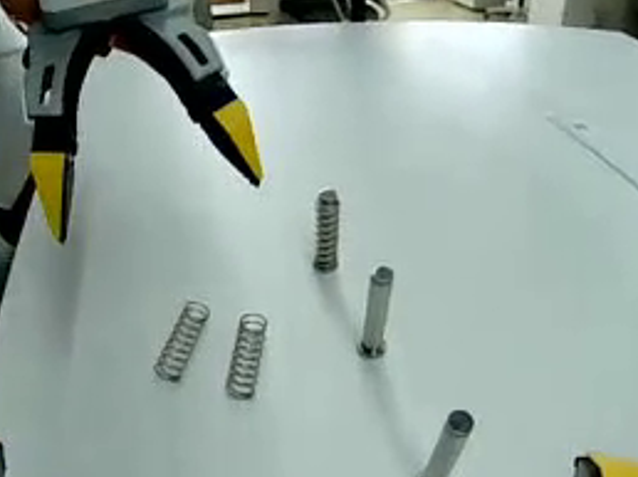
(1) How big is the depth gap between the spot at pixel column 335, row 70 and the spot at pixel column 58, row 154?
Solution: About 42.0 cm.
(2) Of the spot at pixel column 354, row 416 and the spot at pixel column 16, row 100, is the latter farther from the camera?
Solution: Yes.
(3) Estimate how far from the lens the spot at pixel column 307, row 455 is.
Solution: About 24.3 cm.
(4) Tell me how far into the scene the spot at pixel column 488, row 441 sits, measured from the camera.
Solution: About 25.1 cm.
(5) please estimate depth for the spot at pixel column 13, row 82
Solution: About 87.8 cm.
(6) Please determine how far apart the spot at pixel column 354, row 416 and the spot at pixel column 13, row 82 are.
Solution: About 95.7 cm.
